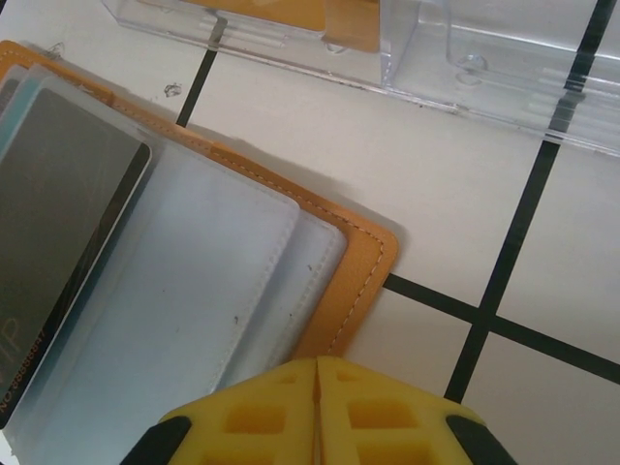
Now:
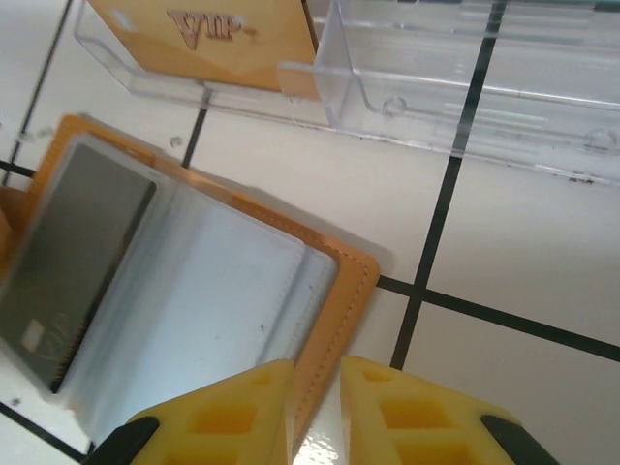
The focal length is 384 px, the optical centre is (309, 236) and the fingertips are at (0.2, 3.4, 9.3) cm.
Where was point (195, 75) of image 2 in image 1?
[204, 2]
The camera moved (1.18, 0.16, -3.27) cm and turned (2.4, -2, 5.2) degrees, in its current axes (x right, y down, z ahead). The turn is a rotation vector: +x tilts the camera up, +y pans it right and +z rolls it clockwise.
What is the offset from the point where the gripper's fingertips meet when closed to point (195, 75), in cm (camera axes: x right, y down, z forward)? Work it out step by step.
In image 1: (204, 2)
Lens distortion: small
Corrected for the turn = (204, 2) rotated by (-2.4, 2, -5.2) degrees = (201, 35)
Shift in y = 35 − 75 = -40 px
Pixels from centre = 35 − 236 = -201 px
Depth = (focal length × move down − pixels from centre × move ahead) / shift = (384 × 0.16 − (-201) × (-3.27)) / (-40) = (61.44 − 657.27) / (-40) = -595.83 / (-40) = 14.9 cm
Right of the camera = (x − centre x) × depth / focal length = (195 − 309) × 14.9 / 384 = -4.4 cm
Down from the camera = (y − centre y) × depth / focal length = (75 − 236) × 14.9 / 384 = -6.2 cm
From the fingertips = (right, down, depth) − fingertips = (-4.4, -6.2, 14.9) − (0.2, 3.4, 9.3) = (-4.6, -9.6, 5.6) cm
Between the fingers? no
